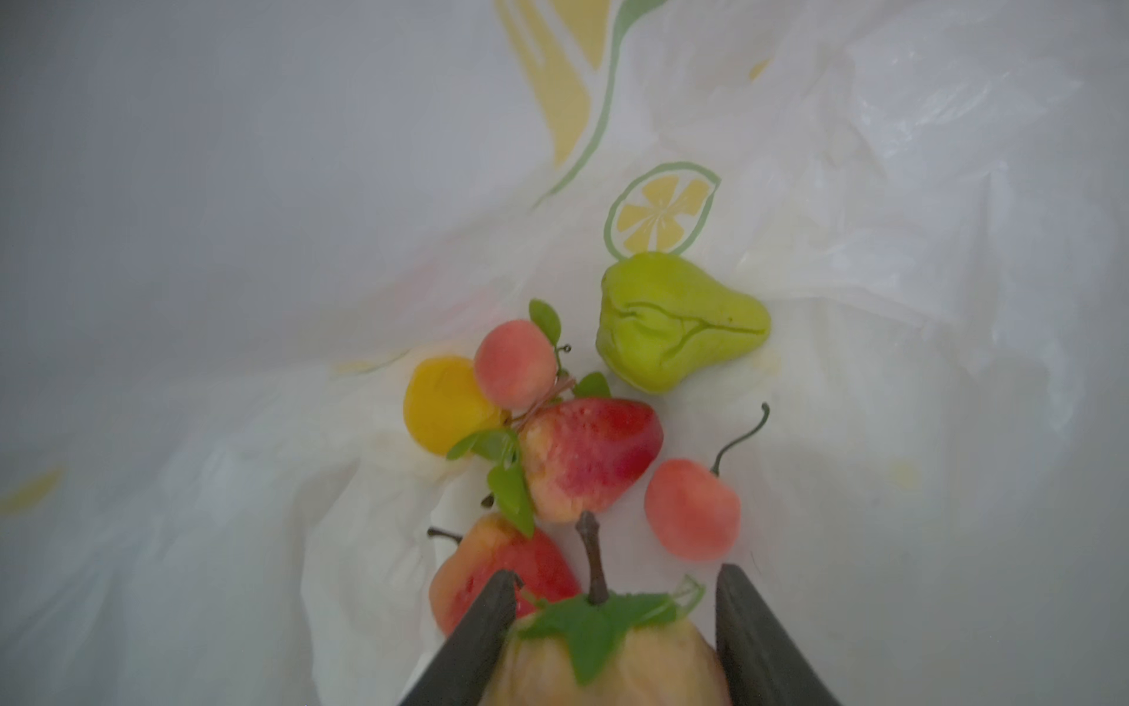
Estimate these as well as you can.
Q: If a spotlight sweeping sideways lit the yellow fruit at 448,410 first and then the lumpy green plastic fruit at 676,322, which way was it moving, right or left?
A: right
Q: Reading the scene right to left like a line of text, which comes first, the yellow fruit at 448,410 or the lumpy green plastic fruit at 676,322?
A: the lumpy green plastic fruit
